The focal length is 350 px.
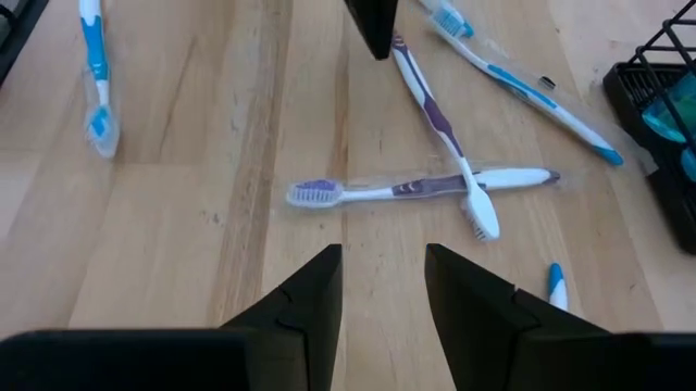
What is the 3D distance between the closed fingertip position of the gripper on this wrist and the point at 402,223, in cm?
11.1

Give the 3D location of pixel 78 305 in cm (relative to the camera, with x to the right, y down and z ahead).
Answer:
(-14.0, 5.6, 18.0)

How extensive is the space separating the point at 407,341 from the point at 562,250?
117mm

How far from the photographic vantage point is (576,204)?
23.6 centimetres

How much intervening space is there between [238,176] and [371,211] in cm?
8.6

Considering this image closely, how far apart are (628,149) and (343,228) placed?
0.738 feet

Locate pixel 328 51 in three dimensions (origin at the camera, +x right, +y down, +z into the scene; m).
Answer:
(-0.016, -0.114, 0.274)

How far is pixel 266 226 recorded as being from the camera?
20.8 cm

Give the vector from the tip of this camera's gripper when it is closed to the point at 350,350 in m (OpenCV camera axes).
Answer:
(-0.010, 0.061, 0.074)

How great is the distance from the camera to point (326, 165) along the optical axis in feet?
0.754

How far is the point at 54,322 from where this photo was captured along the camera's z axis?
0.176 meters

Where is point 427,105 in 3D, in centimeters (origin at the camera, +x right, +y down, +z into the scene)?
(5.8, -6.8, 25.9)

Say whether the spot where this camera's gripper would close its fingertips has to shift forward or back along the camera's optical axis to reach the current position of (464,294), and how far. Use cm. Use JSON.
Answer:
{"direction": "back", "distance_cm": 3.3}

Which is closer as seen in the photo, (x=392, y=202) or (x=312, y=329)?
(x=312, y=329)

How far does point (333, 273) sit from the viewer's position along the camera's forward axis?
82 millimetres

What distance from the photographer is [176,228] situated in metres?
0.202

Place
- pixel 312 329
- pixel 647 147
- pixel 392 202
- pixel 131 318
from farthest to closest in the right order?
1. pixel 647 147
2. pixel 392 202
3. pixel 131 318
4. pixel 312 329

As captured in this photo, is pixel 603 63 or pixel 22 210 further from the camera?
pixel 603 63

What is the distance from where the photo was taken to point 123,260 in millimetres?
192

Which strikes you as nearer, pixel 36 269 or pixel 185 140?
pixel 36 269

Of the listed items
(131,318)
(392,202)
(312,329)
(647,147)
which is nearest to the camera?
(312,329)

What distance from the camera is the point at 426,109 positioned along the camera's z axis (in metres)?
0.258

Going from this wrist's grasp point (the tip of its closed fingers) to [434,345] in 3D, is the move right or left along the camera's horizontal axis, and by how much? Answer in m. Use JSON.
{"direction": "right", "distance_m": 0.035}

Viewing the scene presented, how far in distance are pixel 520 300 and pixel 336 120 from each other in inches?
7.79

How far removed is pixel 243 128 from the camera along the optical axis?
0.236 m

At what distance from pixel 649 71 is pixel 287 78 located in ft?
0.874
